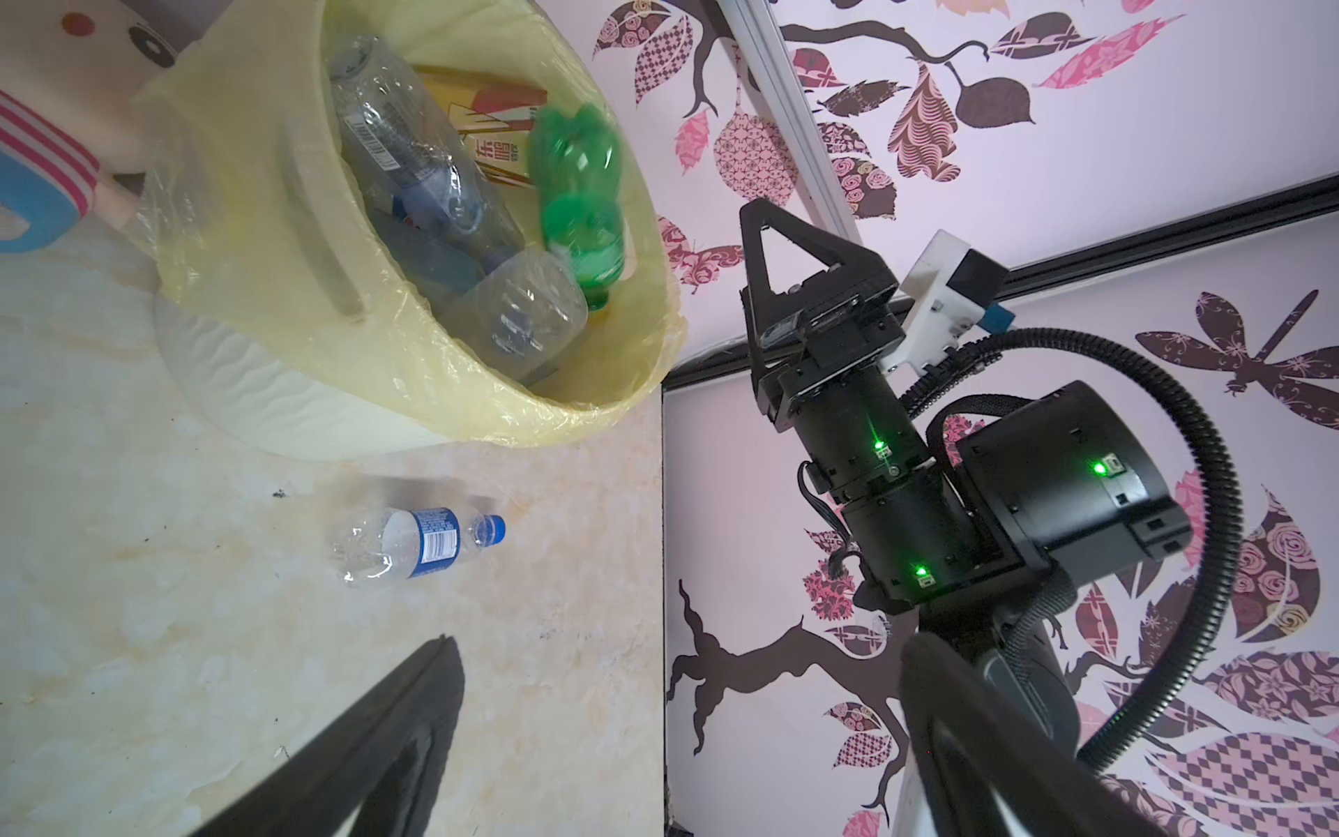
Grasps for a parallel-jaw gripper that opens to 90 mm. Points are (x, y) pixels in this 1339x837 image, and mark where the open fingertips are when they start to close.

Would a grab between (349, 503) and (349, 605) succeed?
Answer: No

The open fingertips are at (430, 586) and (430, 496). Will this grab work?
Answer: Yes

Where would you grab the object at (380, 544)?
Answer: [[394, 499], [397, 592]]

